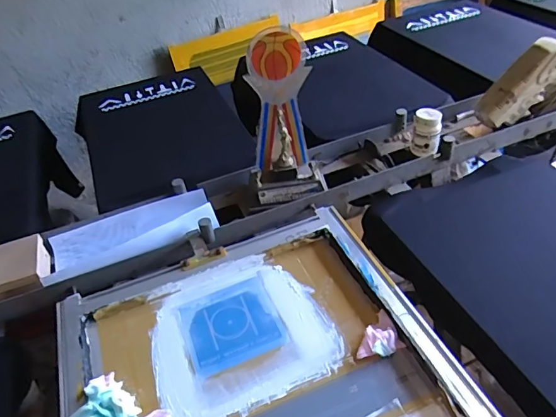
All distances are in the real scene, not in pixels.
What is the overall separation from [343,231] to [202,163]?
464 millimetres

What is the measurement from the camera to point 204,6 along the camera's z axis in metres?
2.236

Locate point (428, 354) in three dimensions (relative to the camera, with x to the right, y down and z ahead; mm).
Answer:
(215, 210, 640)

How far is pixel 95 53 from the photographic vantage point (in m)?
2.166

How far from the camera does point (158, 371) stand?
687 mm

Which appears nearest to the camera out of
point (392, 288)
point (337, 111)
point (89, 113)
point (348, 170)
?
point (392, 288)

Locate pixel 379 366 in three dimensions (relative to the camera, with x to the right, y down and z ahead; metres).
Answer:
(0.150, 0.234, 0.658)

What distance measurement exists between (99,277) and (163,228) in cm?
15.0

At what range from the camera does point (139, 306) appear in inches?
30.77

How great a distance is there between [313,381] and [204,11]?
206.4 cm

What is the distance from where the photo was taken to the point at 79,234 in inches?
37.19

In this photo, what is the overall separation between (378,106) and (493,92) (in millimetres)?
524

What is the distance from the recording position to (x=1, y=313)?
796 millimetres

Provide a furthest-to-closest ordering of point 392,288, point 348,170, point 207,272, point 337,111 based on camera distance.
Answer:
point 337,111
point 348,170
point 207,272
point 392,288

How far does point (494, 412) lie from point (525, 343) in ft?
0.442

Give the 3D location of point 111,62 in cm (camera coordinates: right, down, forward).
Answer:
(-81.2, -71.3, 218.7)

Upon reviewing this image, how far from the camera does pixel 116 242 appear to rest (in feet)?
3.157

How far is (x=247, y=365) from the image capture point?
68.2cm

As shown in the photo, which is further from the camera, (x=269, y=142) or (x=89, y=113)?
(x=89, y=113)

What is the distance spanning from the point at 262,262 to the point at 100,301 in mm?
296

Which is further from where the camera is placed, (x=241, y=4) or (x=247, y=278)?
(x=241, y=4)

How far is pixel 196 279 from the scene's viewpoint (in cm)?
80.5

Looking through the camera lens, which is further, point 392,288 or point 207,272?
point 207,272
